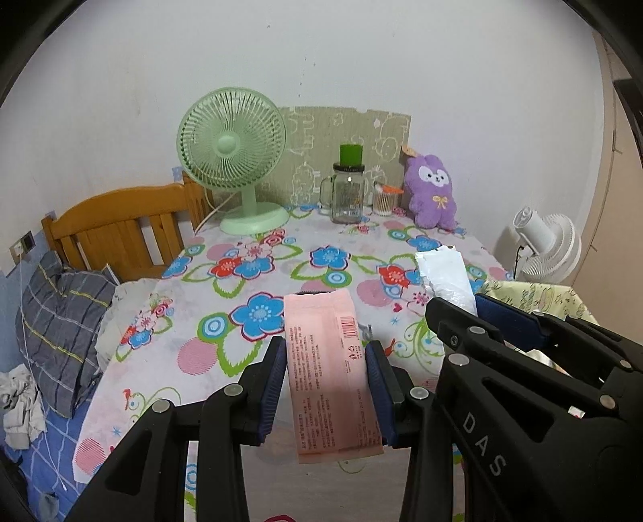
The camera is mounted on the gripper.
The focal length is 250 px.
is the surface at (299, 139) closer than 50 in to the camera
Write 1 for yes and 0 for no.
1
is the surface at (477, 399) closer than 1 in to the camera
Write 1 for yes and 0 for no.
0
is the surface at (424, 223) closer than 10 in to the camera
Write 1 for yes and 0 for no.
0
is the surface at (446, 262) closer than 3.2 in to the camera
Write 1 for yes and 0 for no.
0
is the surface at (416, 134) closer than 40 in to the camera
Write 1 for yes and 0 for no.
1
